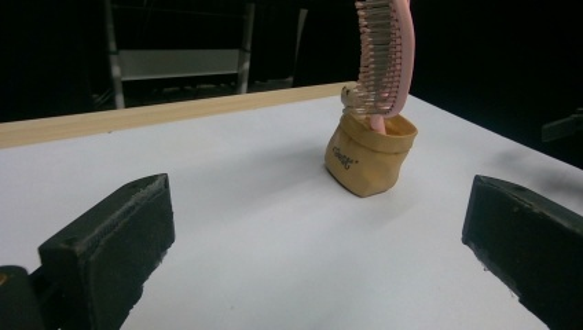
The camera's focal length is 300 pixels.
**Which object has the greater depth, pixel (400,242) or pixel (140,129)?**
pixel (140,129)

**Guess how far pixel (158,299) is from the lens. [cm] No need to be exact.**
19

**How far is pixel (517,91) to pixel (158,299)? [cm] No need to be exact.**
115

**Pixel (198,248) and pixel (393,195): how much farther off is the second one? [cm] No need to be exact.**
10

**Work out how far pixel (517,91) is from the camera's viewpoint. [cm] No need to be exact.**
95

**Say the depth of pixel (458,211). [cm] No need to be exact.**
33

